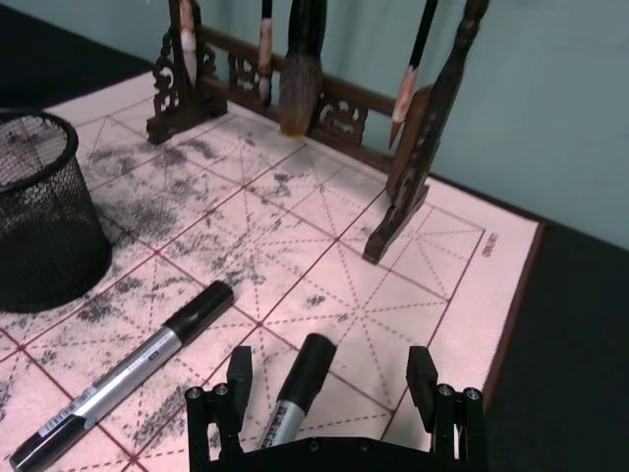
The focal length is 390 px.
Q1. From where this photo was taken, how far away is the pen holder at [44, 226] (mm)? Roughly is fine.
A1. Roughly 216 millimetres.

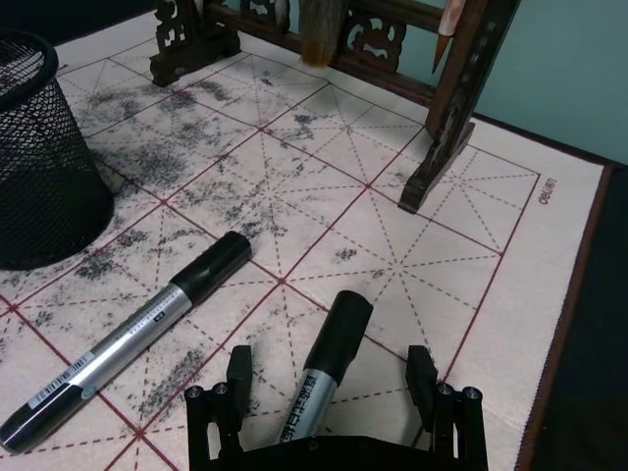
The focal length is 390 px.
Q2. From where this photo was taken, how far away is the pen holder at [40, 187] (mm)? Roughly is fine.
A2. Roughly 193 millimetres.

